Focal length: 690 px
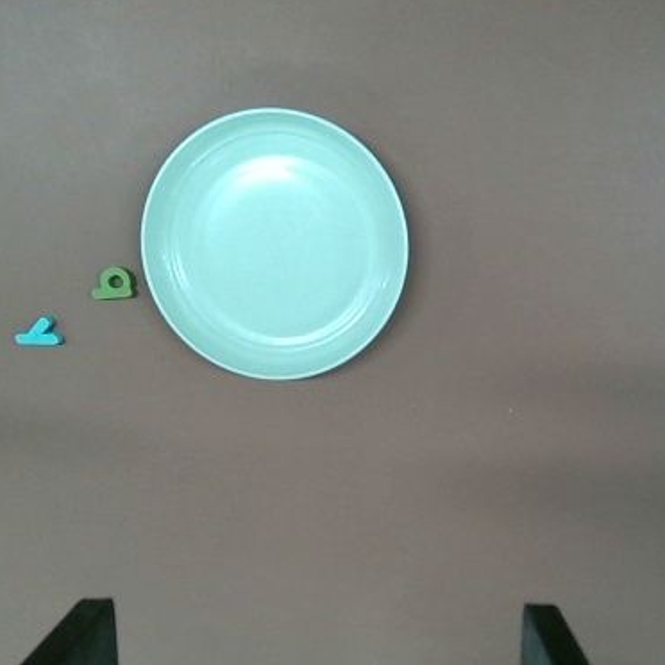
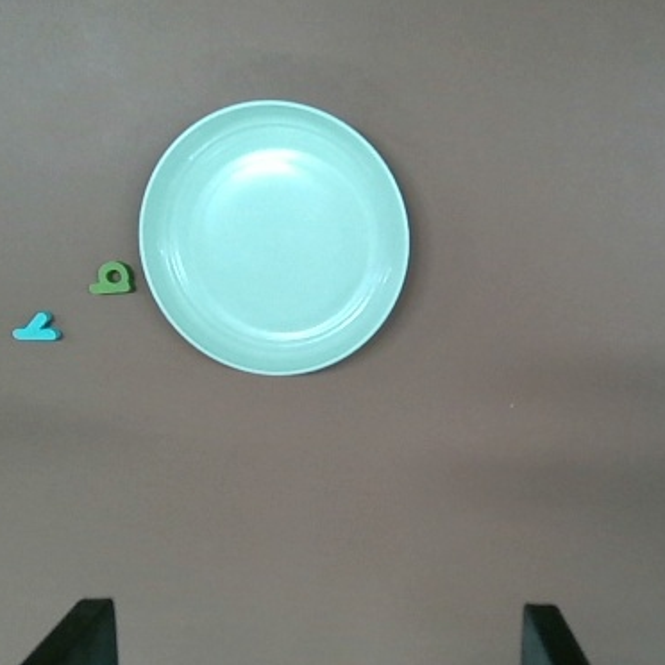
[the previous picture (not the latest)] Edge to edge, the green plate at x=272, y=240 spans 20.2 centimeters.
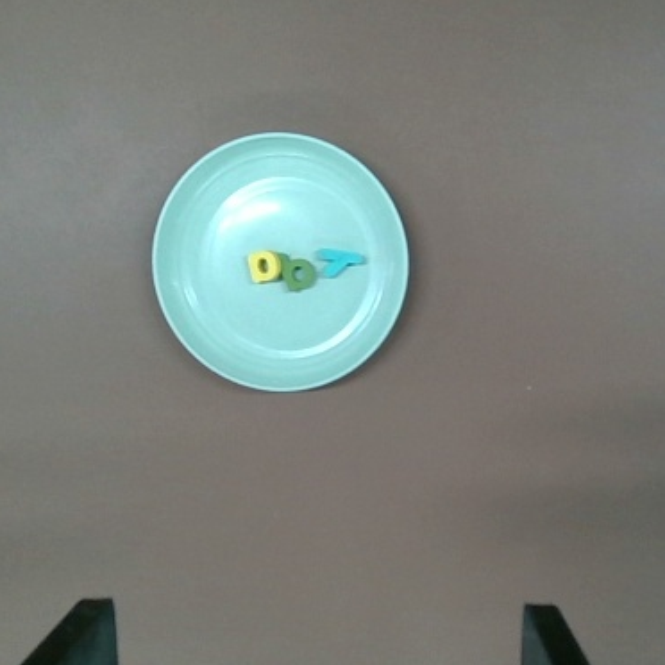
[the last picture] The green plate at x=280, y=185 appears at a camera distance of 54.8 centimeters.
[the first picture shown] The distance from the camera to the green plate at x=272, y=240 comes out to 53.3 centimeters.
